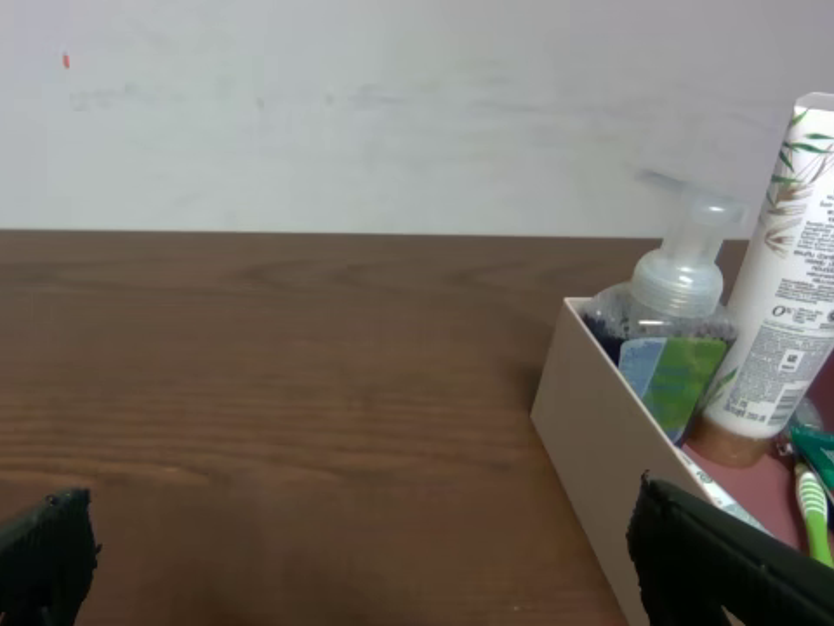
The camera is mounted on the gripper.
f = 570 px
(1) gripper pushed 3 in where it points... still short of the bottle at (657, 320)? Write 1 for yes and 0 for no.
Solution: 1
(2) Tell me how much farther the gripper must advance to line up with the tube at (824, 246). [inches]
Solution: 7.5
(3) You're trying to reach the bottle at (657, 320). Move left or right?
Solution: right
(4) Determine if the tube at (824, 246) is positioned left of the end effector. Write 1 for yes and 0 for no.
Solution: 0
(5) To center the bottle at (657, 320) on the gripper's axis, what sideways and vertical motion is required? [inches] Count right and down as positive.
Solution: [6.2, 2.3]
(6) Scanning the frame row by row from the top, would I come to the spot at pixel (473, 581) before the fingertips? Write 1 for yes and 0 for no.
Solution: 0
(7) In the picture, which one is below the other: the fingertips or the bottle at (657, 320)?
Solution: the fingertips
